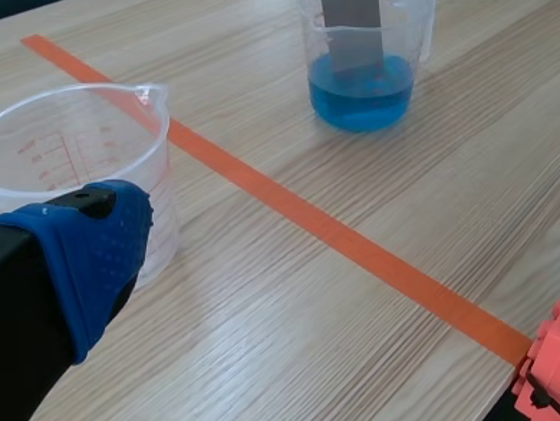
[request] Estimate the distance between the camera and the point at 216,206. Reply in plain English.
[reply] I'd say 36.4cm.
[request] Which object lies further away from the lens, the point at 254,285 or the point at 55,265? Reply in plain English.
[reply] The point at 254,285 is the farther one.
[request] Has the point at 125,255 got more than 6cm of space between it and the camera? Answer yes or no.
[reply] Yes.
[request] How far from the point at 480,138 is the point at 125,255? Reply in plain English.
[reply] Somewhere around 35.7cm.
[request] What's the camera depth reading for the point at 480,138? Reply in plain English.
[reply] Roughly 41.0cm from the viewpoint.
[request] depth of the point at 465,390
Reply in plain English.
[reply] Roughly 25.7cm from the viewpoint.
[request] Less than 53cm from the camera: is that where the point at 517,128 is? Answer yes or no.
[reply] Yes.
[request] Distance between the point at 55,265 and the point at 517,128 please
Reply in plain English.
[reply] Around 40.0cm, point to point.
